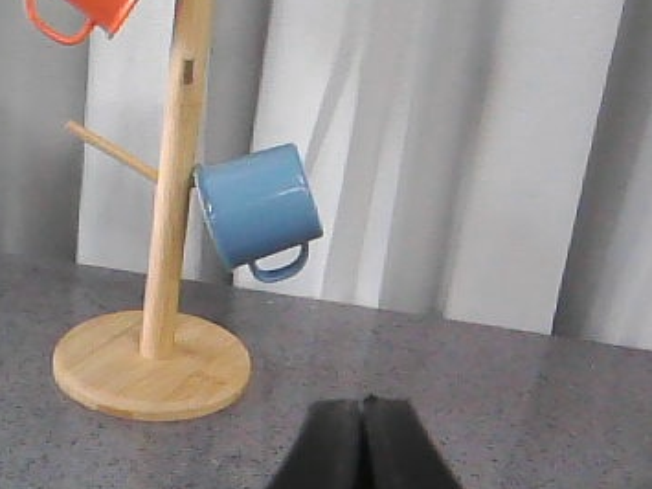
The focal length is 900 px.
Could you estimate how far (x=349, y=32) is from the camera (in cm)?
66.7

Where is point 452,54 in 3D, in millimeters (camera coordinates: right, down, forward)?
(99, -149, 701)

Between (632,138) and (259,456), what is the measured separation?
39.6 cm

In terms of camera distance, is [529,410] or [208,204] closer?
[208,204]

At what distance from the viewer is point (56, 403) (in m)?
0.57

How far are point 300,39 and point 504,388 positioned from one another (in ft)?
1.00

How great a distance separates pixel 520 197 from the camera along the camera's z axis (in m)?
0.72

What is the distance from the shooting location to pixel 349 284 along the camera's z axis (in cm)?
76.8

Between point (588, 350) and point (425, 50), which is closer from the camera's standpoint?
point (425, 50)

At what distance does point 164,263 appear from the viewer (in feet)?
1.94

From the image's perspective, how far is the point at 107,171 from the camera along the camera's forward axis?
740 mm

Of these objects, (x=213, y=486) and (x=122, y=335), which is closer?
(x=213, y=486)

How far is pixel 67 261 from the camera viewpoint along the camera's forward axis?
0.78 metres

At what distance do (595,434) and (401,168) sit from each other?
0.25 metres

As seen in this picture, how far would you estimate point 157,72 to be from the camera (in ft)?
2.27

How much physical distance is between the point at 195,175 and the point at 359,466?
489 mm

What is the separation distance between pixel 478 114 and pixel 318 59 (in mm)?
137

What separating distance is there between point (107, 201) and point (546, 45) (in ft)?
1.22

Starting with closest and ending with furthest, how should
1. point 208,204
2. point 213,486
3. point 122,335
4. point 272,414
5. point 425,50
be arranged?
point 213,486 → point 208,204 → point 272,414 → point 122,335 → point 425,50

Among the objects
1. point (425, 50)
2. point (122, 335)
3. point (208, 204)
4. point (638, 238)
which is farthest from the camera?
point (638, 238)

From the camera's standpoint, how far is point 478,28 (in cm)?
69.6

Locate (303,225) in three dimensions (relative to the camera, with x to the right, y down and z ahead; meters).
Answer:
(-0.014, -0.012, 0.569)

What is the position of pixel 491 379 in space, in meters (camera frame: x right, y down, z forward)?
(0.127, 0.103, 0.683)
